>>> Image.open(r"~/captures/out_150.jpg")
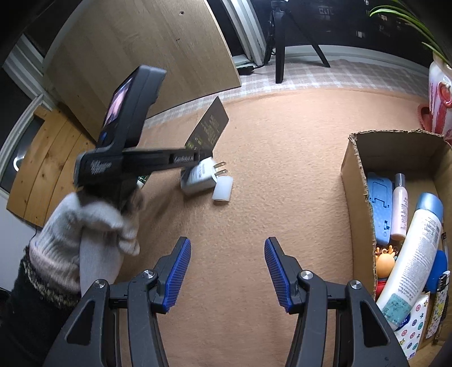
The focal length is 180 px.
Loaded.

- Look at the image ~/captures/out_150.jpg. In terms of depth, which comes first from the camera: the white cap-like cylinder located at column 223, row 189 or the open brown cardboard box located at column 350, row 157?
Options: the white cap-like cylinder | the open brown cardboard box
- the open brown cardboard box
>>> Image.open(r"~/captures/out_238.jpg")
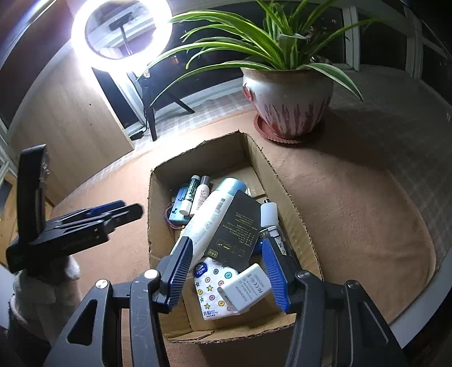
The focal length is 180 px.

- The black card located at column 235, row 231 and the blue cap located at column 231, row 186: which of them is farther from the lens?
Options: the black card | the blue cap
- the blue cap
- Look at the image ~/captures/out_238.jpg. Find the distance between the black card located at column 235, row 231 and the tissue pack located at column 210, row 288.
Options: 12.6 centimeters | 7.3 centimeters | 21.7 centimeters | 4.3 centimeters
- 7.3 centimeters
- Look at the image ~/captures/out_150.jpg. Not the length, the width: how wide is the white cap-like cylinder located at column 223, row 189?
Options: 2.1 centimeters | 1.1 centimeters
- 2.1 centimeters
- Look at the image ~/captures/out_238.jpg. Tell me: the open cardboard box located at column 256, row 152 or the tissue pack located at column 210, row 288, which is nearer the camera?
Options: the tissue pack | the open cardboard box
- the tissue pack
